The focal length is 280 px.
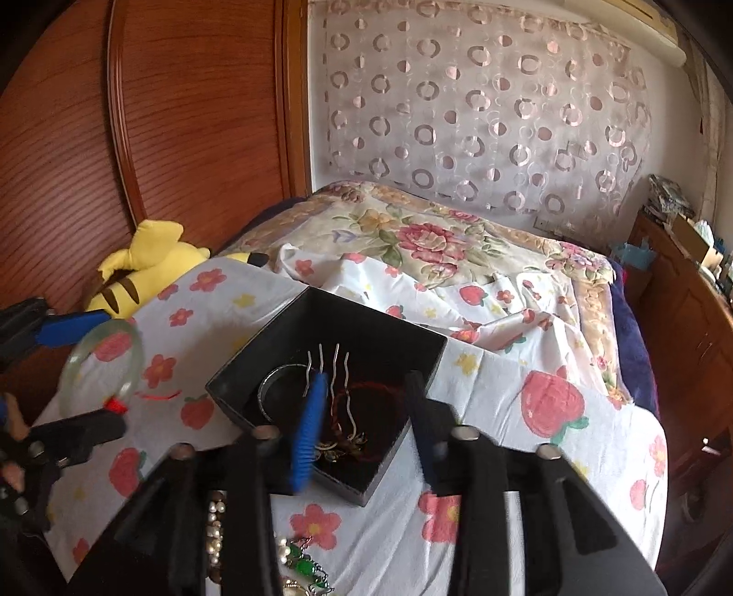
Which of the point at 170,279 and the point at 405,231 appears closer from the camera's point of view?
the point at 170,279

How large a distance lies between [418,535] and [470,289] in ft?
2.310

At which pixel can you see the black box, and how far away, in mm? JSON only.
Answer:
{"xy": [275, 357], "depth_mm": 229}

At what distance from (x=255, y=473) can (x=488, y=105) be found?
1.948 m

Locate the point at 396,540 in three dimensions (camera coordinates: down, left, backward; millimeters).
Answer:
(155, -21, -142)

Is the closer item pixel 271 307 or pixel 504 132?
pixel 271 307

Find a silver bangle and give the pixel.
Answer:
(267, 390)

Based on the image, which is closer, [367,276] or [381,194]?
[367,276]

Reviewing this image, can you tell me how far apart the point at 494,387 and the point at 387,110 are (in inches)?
76.58

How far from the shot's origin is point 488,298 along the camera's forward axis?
2.401 ft

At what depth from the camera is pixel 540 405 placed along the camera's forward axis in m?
0.215

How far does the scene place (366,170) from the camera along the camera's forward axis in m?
1.928

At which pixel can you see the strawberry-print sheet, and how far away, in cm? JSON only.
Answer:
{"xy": [573, 439], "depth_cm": 18.4}

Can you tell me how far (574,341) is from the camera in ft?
1.824

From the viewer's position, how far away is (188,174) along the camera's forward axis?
700 mm

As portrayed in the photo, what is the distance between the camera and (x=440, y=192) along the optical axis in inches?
71.15

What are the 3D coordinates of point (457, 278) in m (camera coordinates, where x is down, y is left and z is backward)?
(-0.092, -0.276, -0.807)

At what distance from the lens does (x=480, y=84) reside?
3.954 ft

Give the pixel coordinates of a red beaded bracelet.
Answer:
[367, 390]

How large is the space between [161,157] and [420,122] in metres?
1.569

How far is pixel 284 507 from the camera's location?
0.158 meters
